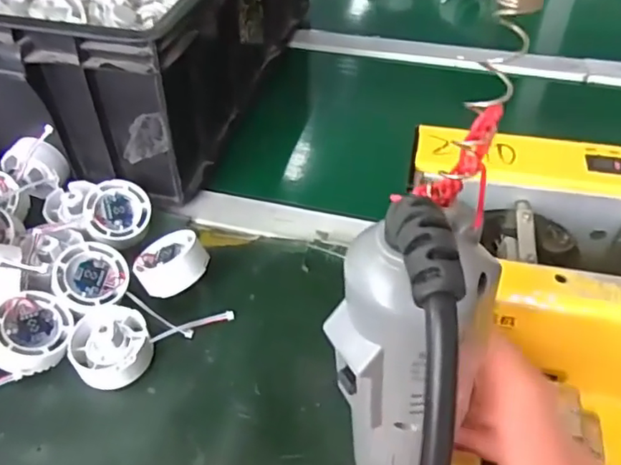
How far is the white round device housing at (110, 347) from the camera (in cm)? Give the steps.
Opposite edges: (66, 349), (154, 348)
Actual span ≈ 6.1 cm
Span in the image = √((154 - 66)² + (349 - 348)²) = 88 px
Focal length ≈ 560 px
Distance from the camera = focal length · actual span / span in the image = 560 · 6.1 / 88 = 38.8 cm
